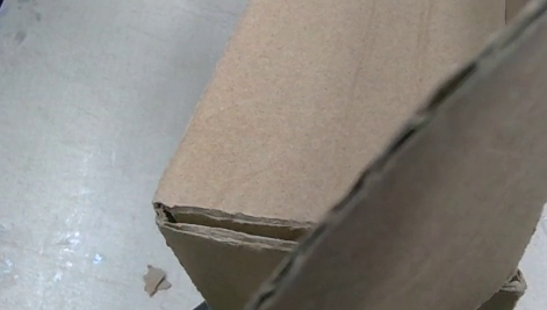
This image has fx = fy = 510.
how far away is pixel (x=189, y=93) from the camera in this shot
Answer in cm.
Around 34.1 cm

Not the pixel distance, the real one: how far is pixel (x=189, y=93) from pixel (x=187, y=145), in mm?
Around 251 mm

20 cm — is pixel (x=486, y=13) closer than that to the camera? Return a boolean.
True

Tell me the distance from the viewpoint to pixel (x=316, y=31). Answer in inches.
Around 4.3 in

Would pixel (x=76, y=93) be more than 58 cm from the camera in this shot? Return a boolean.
False

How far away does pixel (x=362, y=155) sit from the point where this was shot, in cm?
Around 8.6 cm

